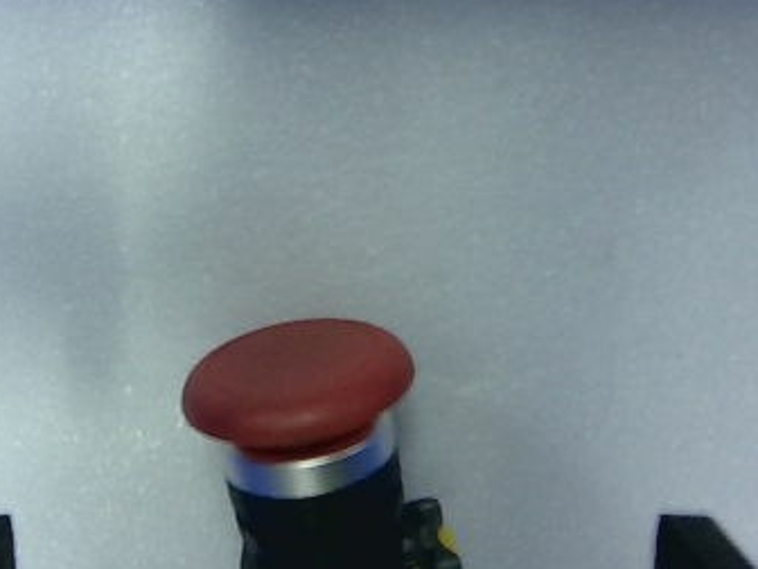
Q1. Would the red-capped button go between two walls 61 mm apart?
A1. yes

